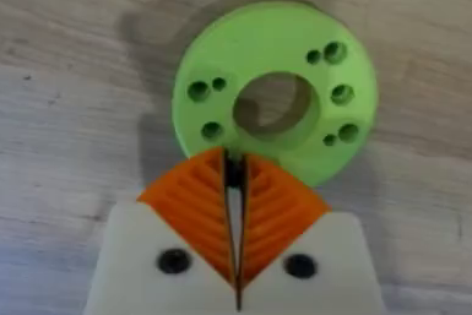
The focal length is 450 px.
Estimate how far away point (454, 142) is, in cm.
23.3
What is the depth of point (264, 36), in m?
0.192
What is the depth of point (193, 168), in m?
0.184
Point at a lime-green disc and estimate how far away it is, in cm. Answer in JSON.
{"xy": [261, 38], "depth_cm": 19.2}
